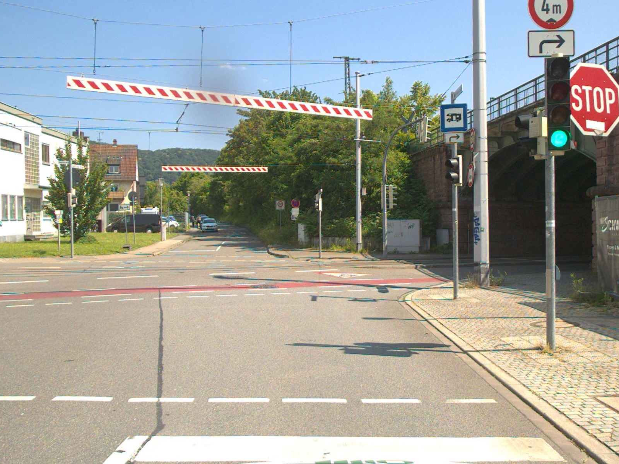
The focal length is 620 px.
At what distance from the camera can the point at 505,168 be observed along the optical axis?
104 feet

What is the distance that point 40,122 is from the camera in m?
44.8

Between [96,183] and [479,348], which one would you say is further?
[96,183]

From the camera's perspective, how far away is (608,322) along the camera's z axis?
9.56m

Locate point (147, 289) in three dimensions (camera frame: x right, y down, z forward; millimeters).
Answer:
(-3967, 1334, 15509)

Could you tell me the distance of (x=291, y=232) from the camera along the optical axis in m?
40.8

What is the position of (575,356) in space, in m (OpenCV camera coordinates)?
(3.13, 1.40, 7.26)

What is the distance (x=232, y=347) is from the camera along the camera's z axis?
824cm

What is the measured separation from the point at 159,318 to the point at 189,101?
5.17 meters

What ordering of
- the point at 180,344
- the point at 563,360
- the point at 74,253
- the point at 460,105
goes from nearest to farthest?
1. the point at 563,360
2. the point at 180,344
3. the point at 460,105
4. the point at 74,253

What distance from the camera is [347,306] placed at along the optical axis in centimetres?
1272

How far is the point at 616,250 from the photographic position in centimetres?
1153

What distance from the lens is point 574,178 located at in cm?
3665

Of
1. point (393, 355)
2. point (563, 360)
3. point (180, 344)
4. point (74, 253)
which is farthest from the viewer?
point (74, 253)

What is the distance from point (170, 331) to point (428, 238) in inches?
1020

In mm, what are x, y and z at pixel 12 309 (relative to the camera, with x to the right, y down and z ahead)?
(-5580, 1383, 11939)

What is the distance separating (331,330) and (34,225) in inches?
1542

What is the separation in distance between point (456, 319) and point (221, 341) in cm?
434

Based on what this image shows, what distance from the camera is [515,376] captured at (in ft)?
21.4

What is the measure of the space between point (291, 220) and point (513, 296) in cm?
3117

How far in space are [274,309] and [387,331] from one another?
3245 mm

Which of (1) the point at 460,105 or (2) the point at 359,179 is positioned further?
(2) the point at 359,179

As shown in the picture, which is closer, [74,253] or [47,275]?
[47,275]
